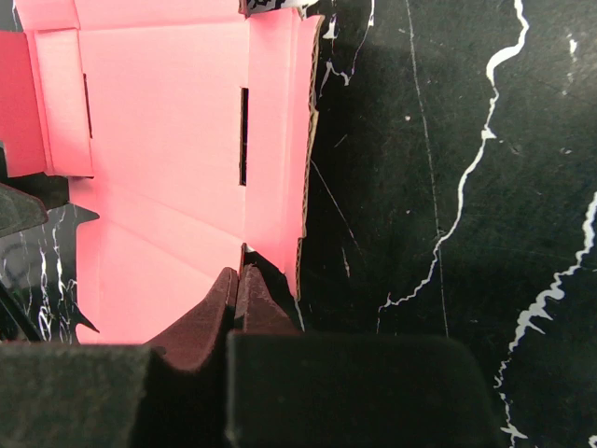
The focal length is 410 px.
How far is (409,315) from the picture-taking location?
122mm

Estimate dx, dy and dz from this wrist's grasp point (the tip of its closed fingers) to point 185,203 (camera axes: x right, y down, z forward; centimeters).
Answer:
(-2.7, -2.8, 2.4)

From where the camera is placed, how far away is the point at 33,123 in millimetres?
198

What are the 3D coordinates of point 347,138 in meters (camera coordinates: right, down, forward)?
(0.015, -0.026, 0.125)

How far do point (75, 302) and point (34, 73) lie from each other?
0.537 feet

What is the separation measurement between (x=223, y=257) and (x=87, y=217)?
0.133 m

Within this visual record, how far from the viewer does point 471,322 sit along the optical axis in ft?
0.364

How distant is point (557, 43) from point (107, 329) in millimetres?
251

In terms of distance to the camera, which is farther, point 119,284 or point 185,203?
point 119,284

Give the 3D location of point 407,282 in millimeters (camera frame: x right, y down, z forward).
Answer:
(31, 17, 120)

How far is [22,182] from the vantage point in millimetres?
230

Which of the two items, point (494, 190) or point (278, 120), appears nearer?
point (494, 190)

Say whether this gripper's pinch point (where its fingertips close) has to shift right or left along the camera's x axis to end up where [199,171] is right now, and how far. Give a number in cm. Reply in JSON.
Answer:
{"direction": "left", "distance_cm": 1.9}

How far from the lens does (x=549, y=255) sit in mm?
98

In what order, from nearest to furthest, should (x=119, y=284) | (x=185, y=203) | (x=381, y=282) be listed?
1. (x=381, y=282)
2. (x=185, y=203)
3. (x=119, y=284)

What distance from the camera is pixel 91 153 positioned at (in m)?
0.203

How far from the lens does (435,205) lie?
0.112 metres

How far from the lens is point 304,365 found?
32mm

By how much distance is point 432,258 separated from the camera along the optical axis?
0.376ft

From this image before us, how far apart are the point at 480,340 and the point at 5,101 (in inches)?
8.92

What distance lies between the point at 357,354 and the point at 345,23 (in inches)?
4.35

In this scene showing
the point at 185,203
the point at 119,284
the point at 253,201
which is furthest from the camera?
the point at 119,284

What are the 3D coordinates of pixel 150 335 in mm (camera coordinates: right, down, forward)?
(-81, 61, 213)

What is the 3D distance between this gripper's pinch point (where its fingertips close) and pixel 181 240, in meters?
0.045

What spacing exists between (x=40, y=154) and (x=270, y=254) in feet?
0.486

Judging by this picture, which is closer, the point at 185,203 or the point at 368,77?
the point at 368,77

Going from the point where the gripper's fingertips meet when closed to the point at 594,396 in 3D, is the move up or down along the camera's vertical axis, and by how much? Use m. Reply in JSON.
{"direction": "down", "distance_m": 0.020}
